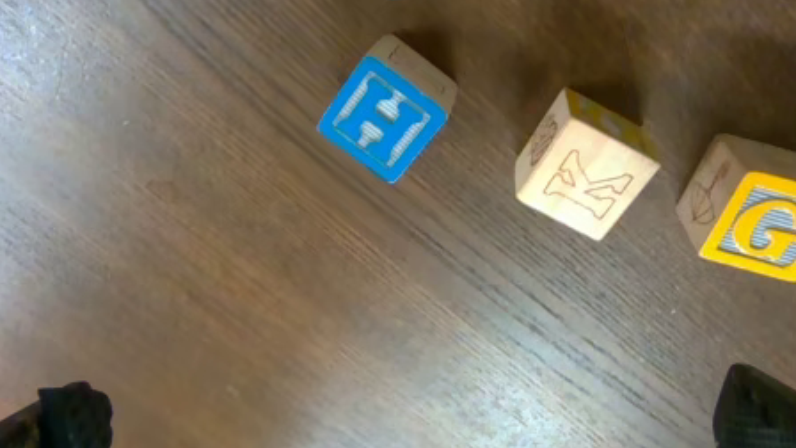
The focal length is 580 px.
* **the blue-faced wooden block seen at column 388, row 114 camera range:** 169 mm
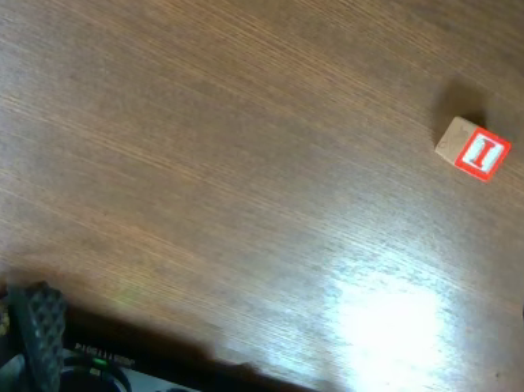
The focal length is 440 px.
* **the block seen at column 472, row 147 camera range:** 293 mm
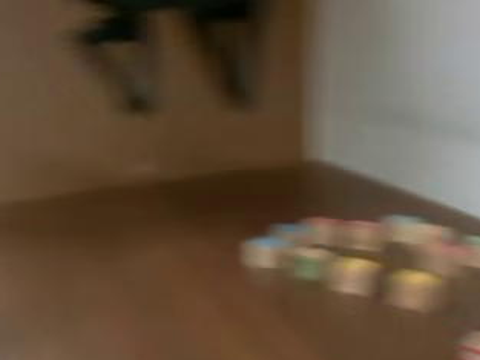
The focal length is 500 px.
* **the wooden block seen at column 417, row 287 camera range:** 521 mm
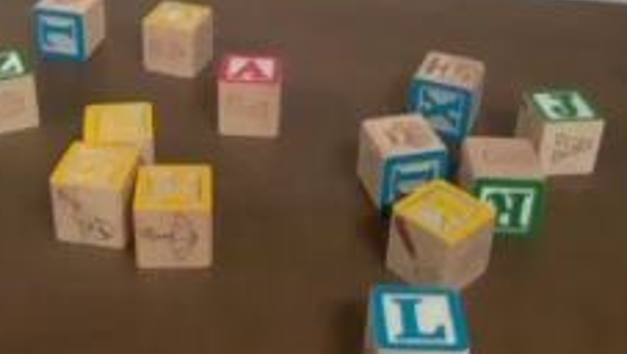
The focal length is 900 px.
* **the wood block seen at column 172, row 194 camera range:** 358 mm
